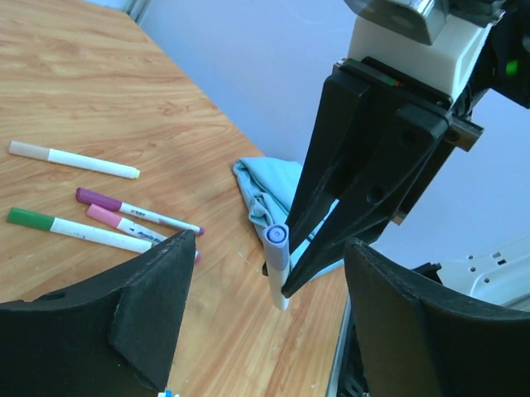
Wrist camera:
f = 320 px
Prompt: By how much, and which way, is the green cap at (21, 217) off to the side of the gripper in cm?
Response: It comes to 20.1 centimetres left.

Prompt: What distance separates the green cap at (21, 217) from the camera in cm?
Response: It's about 25.6 centimetres away.

Prompt: State the distance between the gripper fingertips and the blue pen cap at (277, 233). Measure in cm.
Response: 0.6 centimetres from the fingertips.

